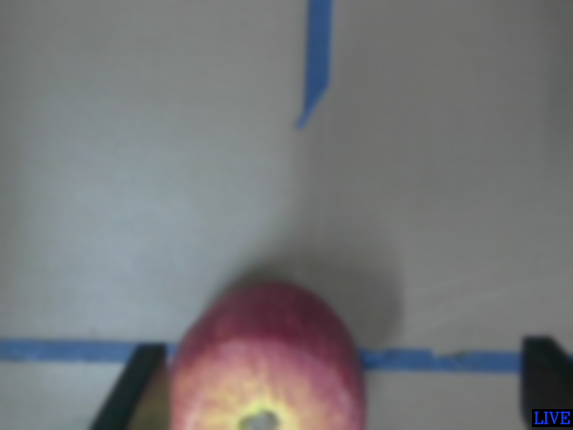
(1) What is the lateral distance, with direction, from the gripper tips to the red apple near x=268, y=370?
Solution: left: 2 centimeters
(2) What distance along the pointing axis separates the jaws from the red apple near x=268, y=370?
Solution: 3 centimeters
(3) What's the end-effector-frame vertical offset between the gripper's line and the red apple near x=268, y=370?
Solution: down: 2 centimeters
